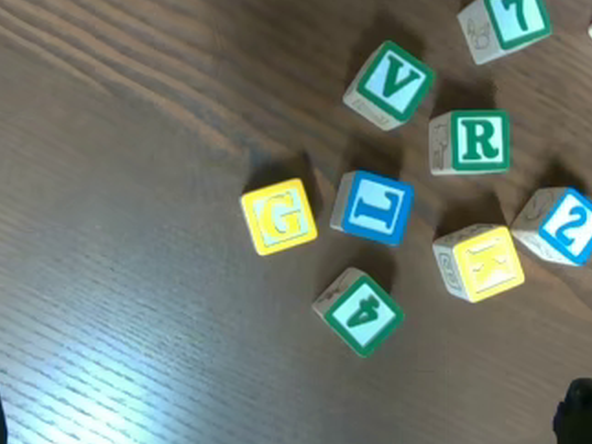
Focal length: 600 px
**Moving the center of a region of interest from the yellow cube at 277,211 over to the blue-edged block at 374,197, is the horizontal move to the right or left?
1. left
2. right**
2.

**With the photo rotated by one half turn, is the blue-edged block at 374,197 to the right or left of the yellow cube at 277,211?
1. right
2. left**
2.

